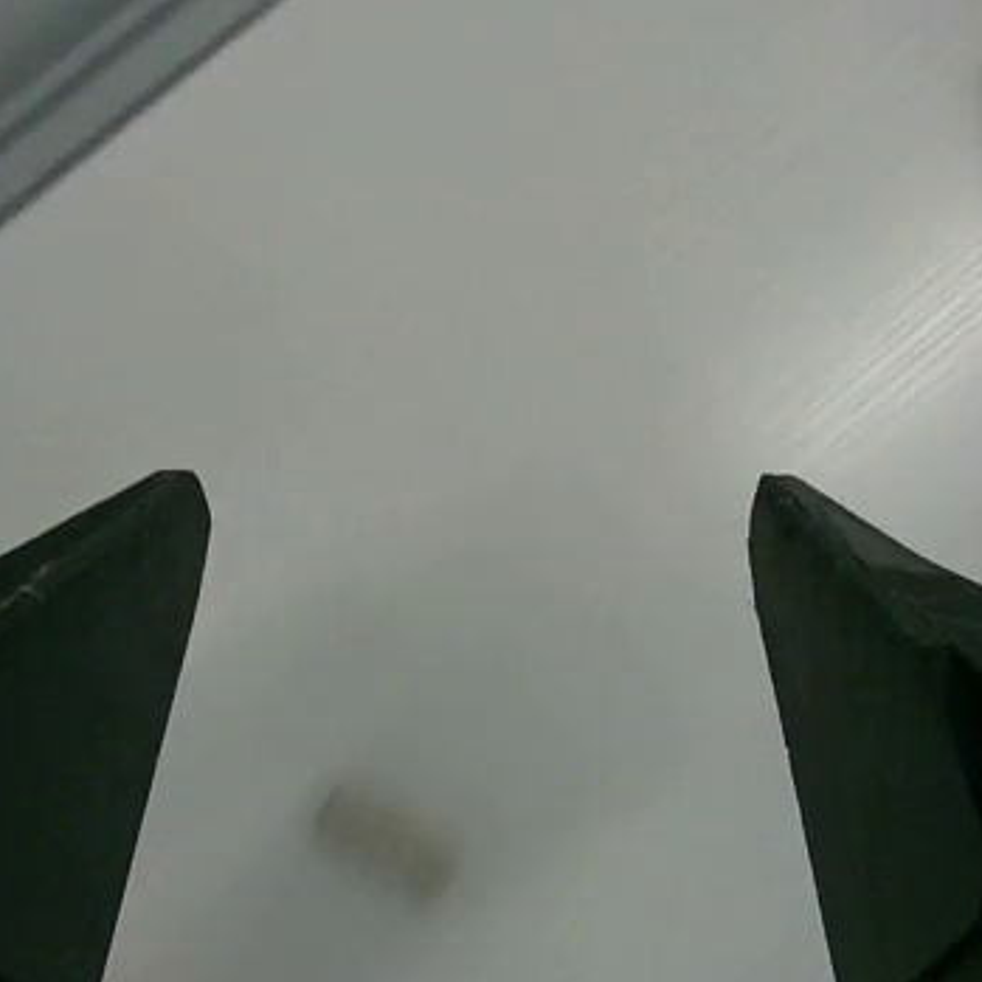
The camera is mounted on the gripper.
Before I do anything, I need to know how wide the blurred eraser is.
roughly 3.0 centimetres
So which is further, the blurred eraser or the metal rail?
The metal rail is further away.
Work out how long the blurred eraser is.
Roughly 5.8 centimetres.
